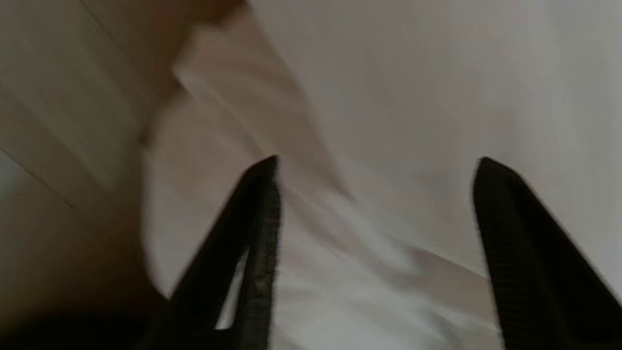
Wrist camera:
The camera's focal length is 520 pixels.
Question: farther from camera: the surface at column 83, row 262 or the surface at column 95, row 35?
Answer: the surface at column 83, row 262

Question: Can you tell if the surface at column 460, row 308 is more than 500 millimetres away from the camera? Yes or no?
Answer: no

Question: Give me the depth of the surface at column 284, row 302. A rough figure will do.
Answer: 303 millimetres

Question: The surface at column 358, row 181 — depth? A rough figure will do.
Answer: 297 millimetres

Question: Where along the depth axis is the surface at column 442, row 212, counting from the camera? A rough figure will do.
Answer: 311 millimetres

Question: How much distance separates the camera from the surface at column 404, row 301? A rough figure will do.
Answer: 317 millimetres

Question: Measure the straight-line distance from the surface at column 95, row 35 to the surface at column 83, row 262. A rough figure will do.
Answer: 338 millimetres

